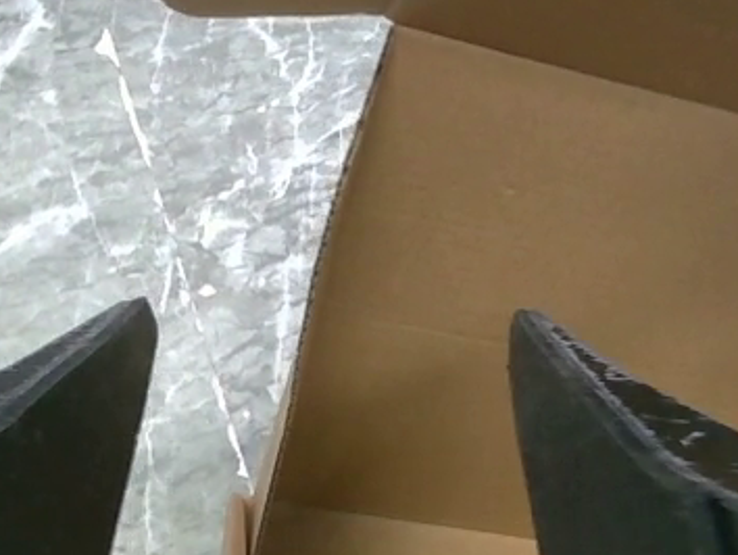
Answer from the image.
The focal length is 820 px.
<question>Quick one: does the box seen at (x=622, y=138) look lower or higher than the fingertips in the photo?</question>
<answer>higher</answer>
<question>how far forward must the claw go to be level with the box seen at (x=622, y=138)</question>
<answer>~3.0 inches</answer>
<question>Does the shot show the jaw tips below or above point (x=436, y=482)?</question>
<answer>above</answer>
